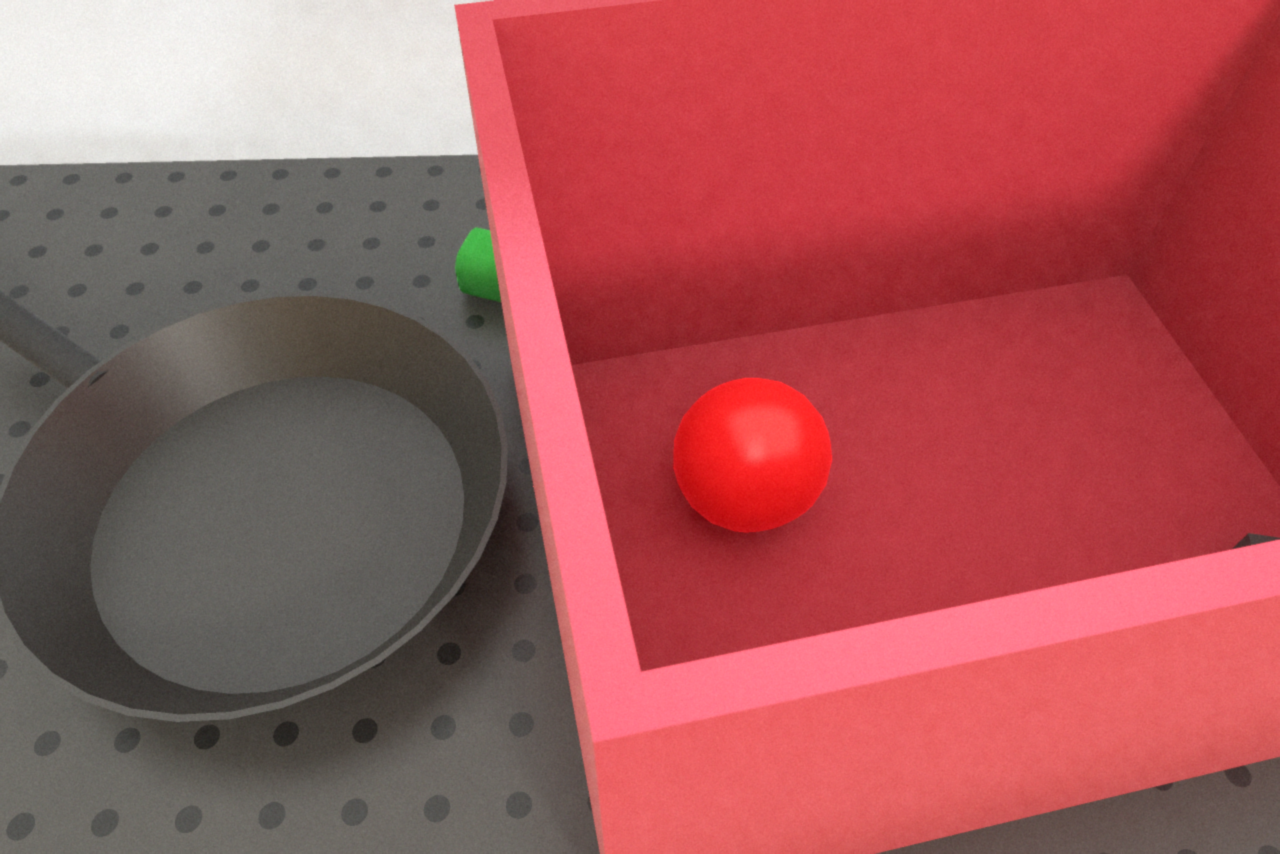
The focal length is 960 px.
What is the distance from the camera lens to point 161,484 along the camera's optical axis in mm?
503

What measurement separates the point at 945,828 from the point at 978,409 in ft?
0.774

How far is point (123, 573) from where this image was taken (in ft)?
1.551

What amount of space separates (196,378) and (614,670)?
39.8cm

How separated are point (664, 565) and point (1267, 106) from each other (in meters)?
0.376

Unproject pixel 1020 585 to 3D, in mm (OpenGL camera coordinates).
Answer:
(188, -78, -473)

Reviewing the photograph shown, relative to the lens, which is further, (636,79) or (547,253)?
(547,253)

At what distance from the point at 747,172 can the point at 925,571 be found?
0.216 meters

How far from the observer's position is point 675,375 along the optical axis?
0.550 metres

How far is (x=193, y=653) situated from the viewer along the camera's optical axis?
44.9 cm

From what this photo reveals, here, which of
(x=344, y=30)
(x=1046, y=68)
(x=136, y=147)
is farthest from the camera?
(x=136, y=147)

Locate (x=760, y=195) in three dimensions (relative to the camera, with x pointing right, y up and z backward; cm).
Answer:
(6.0, 11.6, -48.0)

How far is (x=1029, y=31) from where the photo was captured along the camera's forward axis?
43.6 cm

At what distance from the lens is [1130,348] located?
0.564 metres

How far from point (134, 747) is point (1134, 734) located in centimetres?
40.8

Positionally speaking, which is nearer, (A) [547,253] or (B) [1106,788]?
(B) [1106,788]

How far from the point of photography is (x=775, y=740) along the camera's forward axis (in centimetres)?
23.9

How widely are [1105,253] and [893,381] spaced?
0.160 m

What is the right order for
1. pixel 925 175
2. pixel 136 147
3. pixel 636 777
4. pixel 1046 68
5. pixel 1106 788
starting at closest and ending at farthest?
1. pixel 636 777
2. pixel 1106 788
3. pixel 1046 68
4. pixel 925 175
5. pixel 136 147

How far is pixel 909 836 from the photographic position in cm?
38.8

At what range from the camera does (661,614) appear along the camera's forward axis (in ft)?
1.519

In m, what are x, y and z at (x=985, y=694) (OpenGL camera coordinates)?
(0.089, -0.069, -0.246)

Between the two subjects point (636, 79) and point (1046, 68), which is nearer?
point (636, 79)
